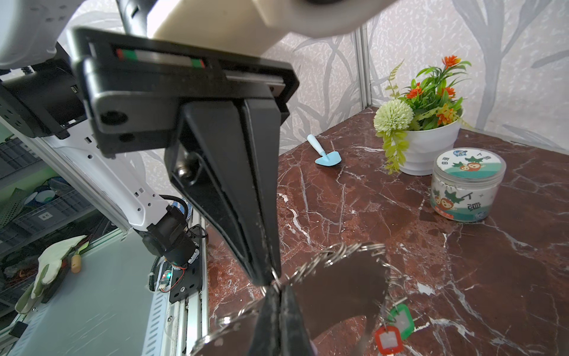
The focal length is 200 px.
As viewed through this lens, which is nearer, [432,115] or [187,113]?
[187,113]

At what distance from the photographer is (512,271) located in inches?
10.63

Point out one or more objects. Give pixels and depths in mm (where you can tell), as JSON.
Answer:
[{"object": "printed jar", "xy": [468, 184], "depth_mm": 298}, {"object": "grey metal plate", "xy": [338, 292]}]

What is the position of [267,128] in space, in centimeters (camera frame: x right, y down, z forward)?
(-0.5, -2.3, 9.5)

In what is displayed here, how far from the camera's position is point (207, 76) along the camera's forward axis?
0.082m

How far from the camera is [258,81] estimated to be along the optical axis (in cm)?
10.8

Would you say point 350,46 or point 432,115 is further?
point 350,46

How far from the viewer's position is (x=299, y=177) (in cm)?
59.3

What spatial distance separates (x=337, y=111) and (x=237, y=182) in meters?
0.827

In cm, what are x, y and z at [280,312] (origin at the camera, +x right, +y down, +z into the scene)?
(0.1, 4.6, 7.3)

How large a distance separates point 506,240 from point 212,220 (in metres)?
0.428

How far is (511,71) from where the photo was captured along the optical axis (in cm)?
41.5

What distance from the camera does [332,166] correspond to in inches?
22.85

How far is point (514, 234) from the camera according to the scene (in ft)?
0.984

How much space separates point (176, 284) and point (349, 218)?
398 millimetres

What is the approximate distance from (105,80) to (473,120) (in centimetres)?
73.0

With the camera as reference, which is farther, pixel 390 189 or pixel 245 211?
pixel 390 189

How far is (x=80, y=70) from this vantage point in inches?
2.59
